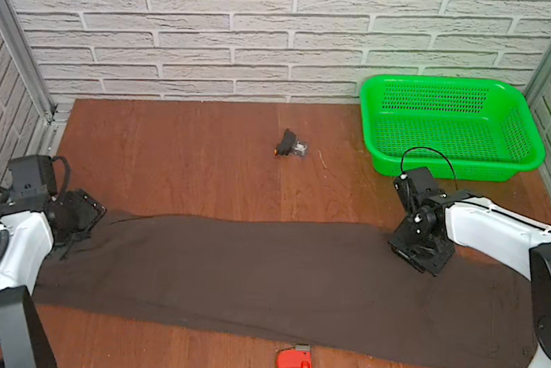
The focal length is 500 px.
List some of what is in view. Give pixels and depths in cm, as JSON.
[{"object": "red pipe wrench", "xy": [295, 361], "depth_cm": 84.2}, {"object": "small black metal object", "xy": [288, 144], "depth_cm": 115.5}]
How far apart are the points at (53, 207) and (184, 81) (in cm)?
61.8
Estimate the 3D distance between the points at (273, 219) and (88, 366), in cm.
43.7
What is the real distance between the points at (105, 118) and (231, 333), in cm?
63.4
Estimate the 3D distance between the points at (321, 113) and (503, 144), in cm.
43.5
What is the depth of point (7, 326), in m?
0.448
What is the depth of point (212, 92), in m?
1.250
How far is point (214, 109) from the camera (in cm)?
125.1
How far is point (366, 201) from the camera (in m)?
1.079
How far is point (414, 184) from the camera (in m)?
0.804
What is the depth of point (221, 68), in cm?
119.5
